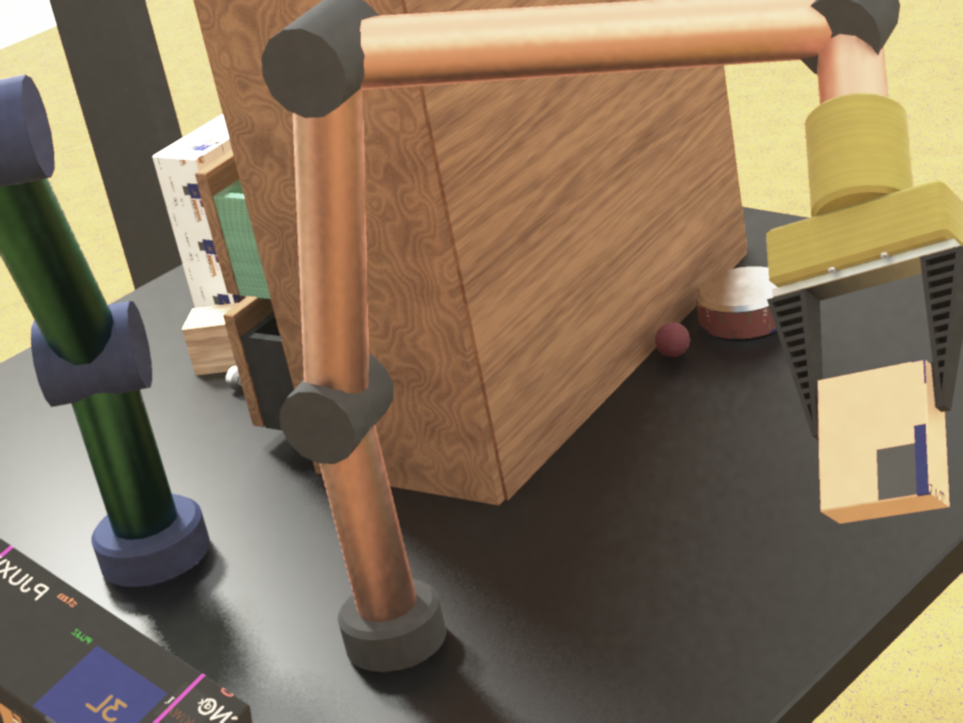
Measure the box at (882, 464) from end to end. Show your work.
Actual size ≈ 8.4 cm
Endpoints: (868, 371), (890, 515)
Apparent size = √((890 - 868)² + (515 - 371)²) = 146 px
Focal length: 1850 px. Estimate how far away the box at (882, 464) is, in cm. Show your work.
Depth = focal length × actual size / apparent size = 1850 × 8.4 / 146 = 106.4 cm
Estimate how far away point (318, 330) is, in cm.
116.9
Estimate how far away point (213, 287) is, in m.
1.775
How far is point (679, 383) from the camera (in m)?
1.572
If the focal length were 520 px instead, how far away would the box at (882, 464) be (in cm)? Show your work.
Depth = focal length × actual size / apparent size = 520 × 8.4 / 146 = 29.9 cm
